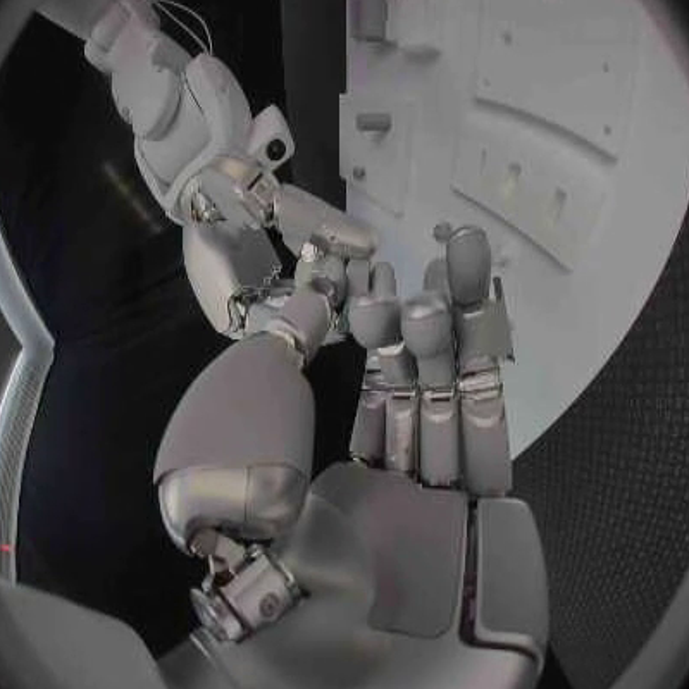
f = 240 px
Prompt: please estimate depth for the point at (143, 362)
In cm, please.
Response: Roughly 81.3 cm.

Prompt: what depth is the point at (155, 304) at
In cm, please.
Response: About 101.7 cm from the camera.

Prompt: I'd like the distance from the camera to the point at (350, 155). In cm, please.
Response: Looks like 27.7 cm.

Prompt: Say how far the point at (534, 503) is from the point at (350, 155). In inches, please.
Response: It comes to 15.9 in.

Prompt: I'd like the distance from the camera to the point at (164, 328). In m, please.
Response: 0.925 m or so.

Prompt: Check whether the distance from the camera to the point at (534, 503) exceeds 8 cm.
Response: Yep.

